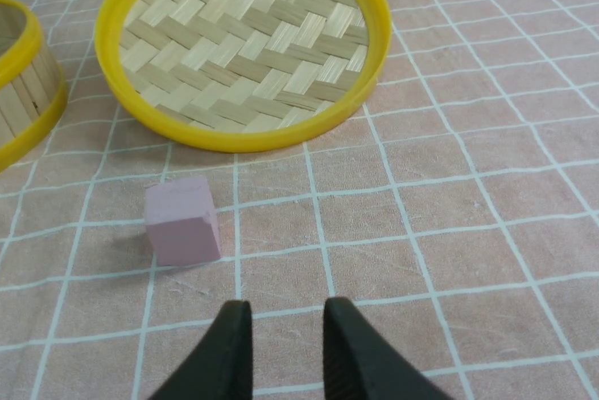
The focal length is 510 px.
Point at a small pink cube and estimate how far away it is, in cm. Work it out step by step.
Pixel: (181, 218)
Opposite edges: (174, 180), (187, 264)
Size in pixels = sqrt((187 - 174)^2 + (264 - 180)^2) = 85 px
Real size: about 4.7 cm
Depth = focal length * real size / size in pixels = 510 * 4.7 / 85 = 28.2 cm
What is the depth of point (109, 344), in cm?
25.5
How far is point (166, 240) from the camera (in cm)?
27.1
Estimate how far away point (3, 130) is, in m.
0.369
